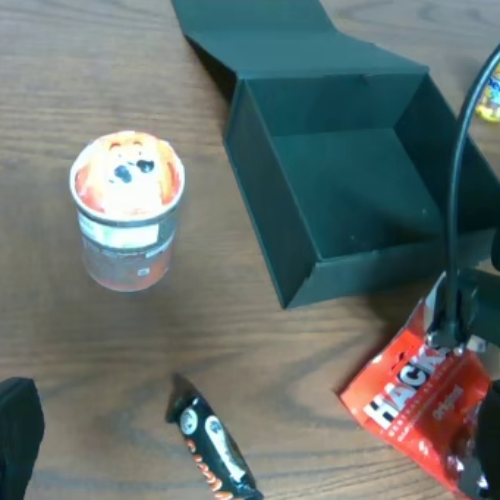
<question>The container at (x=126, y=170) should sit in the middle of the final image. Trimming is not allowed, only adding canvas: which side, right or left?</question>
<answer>left</answer>
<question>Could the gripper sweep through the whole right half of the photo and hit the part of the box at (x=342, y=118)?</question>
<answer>yes</answer>
